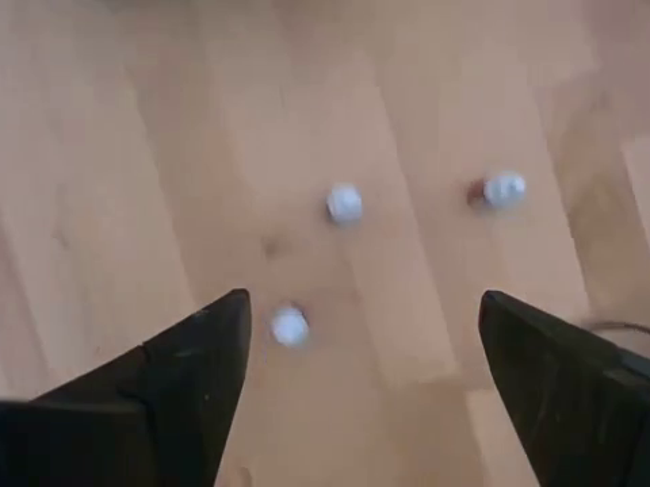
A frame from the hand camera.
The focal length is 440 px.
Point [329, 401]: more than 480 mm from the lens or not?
No.
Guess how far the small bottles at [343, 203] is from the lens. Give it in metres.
That's 0.223 m.
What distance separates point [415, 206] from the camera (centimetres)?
That's 26.8 cm.
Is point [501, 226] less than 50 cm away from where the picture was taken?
Yes.
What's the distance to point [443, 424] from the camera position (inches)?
Maybe 10.6 in.
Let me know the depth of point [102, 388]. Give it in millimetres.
It's roughly 61 mm from the lens.
